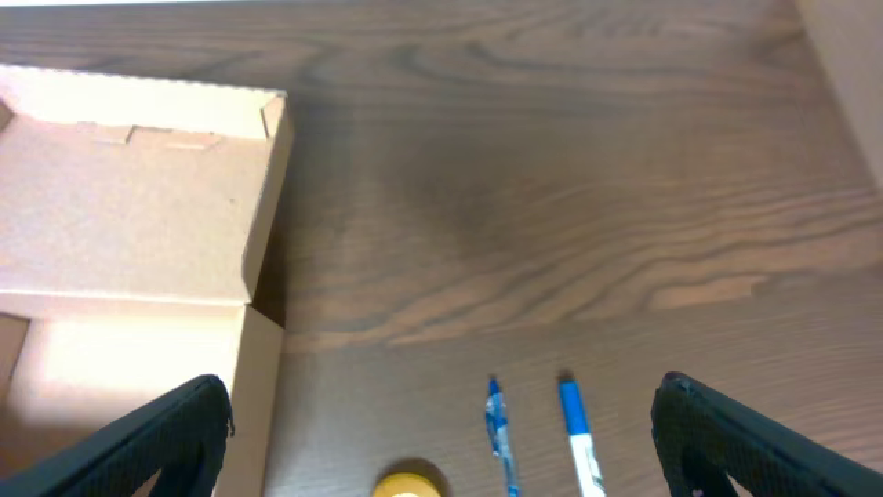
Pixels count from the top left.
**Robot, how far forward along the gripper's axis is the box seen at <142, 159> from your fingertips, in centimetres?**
23

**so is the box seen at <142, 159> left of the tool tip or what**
Yep

